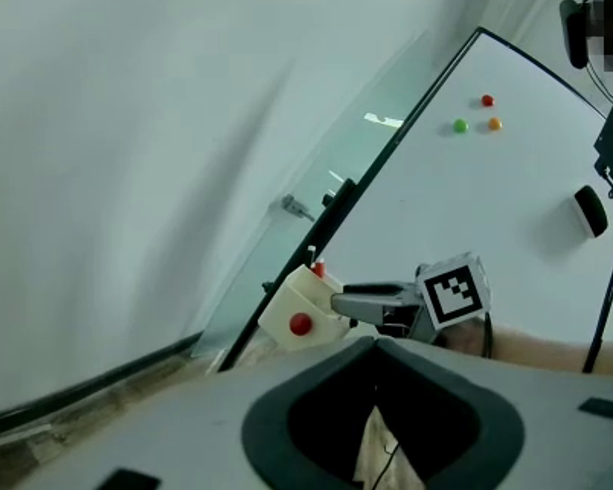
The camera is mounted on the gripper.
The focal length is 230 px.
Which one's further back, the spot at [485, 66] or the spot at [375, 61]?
The spot at [375, 61].
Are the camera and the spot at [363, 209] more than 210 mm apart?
Yes.
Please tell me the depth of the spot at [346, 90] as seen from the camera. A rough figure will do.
Approximately 956 mm.
